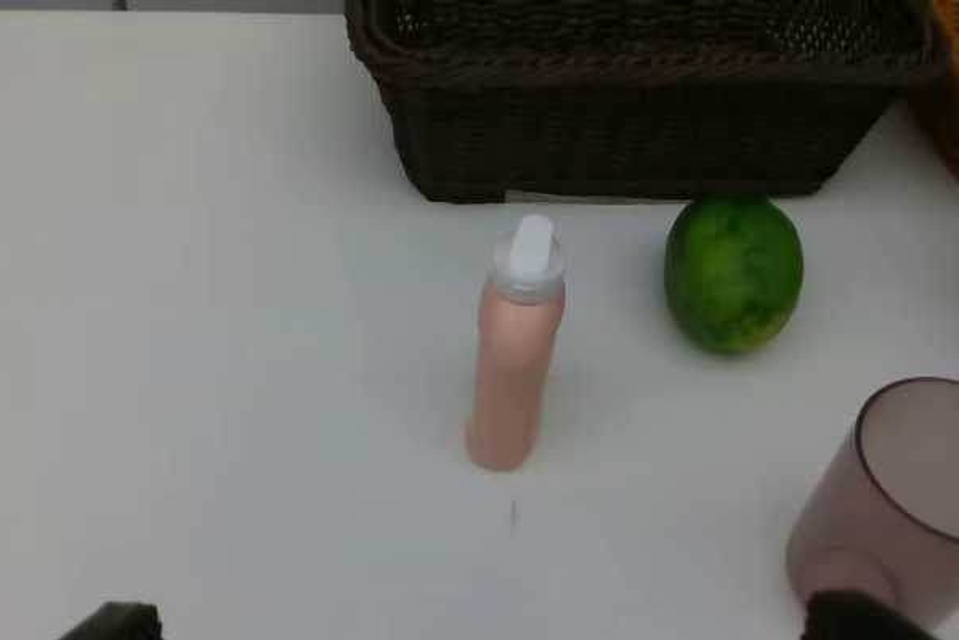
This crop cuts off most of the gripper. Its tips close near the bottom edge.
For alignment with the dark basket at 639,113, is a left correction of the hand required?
No
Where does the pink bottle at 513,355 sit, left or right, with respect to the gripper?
Right
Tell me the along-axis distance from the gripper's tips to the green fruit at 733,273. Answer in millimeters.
325mm
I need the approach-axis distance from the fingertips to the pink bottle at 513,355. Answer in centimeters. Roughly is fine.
24cm
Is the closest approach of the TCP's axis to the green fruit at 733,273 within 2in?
No
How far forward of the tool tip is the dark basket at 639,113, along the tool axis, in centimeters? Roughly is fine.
39cm
